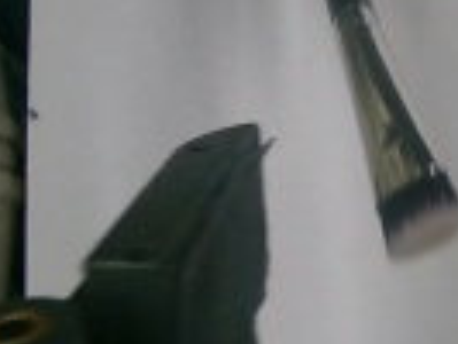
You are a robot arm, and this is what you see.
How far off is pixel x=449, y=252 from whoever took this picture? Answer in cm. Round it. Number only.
20

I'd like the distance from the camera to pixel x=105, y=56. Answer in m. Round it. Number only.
0.23

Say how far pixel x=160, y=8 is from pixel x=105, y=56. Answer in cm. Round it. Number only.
2

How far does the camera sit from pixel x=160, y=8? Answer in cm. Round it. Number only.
23

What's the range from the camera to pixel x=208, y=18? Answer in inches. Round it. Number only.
9

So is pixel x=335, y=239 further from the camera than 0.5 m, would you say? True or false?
false

